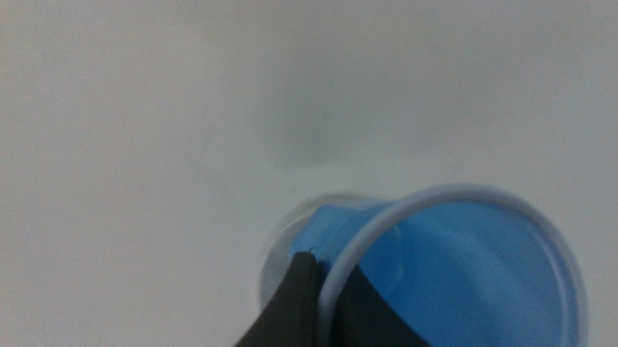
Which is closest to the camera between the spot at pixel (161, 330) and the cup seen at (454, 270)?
the cup seen at (454, 270)
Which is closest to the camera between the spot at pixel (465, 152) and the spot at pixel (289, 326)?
the spot at pixel (289, 326)
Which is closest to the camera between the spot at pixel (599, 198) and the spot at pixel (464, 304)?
the spot at pixel (464, 304)
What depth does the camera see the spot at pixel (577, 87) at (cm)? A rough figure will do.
~24 cm
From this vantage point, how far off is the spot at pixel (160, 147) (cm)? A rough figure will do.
~21 cm
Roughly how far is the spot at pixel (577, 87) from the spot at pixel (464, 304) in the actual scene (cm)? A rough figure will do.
~15 cm
